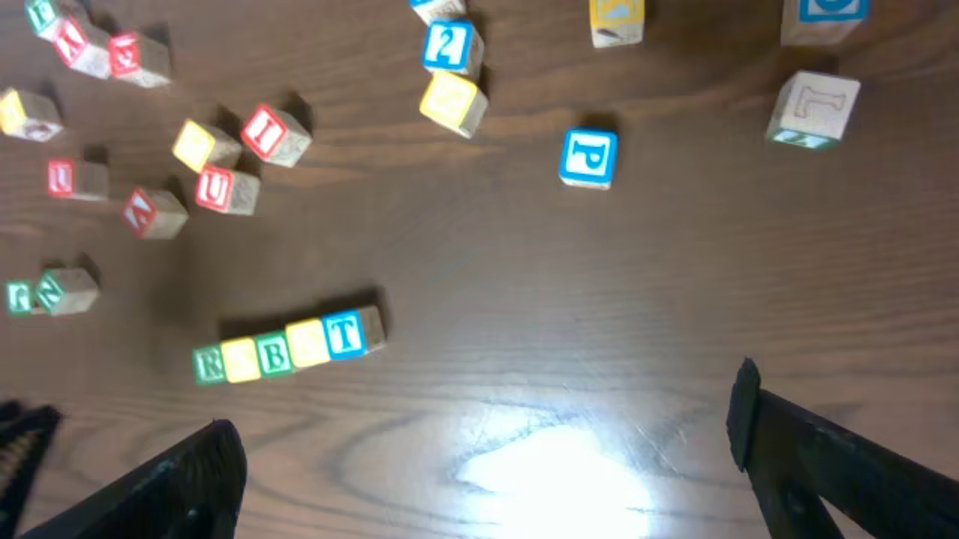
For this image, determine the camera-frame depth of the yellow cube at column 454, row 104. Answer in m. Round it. 0.31m.
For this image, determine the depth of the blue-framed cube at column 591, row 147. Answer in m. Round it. 0.29m.
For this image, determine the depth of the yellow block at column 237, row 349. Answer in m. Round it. 0.36m.
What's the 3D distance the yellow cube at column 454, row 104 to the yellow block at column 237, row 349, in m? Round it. 0.24m.
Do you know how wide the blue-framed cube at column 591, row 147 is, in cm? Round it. 3cm.
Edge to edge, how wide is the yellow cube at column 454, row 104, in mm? 40mm.
